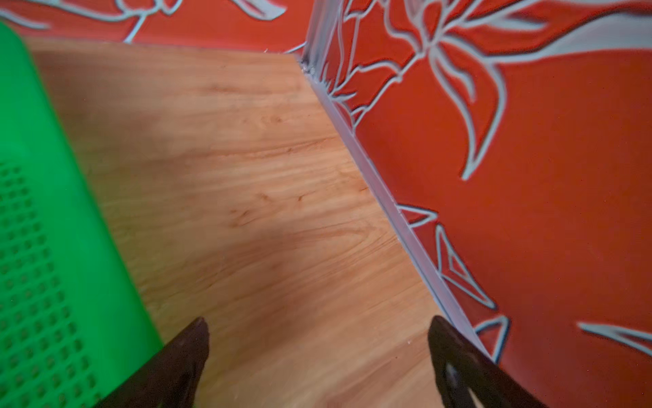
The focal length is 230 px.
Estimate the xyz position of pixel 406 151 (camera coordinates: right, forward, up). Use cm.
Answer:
(12.9, 33.5, 6.5)

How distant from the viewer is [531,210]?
0.217 metres

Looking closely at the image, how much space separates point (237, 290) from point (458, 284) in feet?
0.903

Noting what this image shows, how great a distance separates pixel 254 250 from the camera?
22.6 centimetres

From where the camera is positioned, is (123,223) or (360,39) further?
(360,39)

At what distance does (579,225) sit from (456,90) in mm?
164

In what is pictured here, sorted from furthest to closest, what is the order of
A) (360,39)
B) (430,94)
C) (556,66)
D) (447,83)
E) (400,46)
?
(360,39), (400,46), (430,94), (447,83), (556,66)

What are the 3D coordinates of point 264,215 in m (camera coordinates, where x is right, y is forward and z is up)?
(-0.060, 0.249, -0.017)

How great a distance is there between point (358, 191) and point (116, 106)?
29.9cm

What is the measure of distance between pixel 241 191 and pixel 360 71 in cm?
28.0

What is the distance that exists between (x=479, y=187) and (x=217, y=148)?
12.09 inches

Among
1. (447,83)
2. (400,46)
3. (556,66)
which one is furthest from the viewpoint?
(400,46)

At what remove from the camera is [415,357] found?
218 millimetres

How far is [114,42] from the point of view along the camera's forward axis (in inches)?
12.98

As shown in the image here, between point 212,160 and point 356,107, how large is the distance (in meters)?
0.265

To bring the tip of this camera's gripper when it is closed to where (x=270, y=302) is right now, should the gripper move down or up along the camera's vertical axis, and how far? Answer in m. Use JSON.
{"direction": "down", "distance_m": 0.036}

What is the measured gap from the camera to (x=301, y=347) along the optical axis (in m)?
0.196

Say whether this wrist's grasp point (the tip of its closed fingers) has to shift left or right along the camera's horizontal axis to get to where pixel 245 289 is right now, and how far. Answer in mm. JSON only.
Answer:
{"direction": "left", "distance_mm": 67}

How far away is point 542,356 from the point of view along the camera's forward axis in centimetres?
23.0

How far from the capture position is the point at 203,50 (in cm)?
36.5

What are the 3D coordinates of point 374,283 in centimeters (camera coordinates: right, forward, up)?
(5.9, 24.6, -8.5)

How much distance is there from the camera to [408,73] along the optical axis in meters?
0.308

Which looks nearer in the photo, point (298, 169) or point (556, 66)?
point (556, 66)

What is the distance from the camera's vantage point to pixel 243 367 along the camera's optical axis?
0.176 m

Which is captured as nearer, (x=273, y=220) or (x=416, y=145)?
(x=273, y=220)

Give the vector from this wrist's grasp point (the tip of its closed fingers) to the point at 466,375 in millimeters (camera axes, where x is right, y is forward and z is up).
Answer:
(48, -20, -3)

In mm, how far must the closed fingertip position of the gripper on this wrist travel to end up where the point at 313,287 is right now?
134
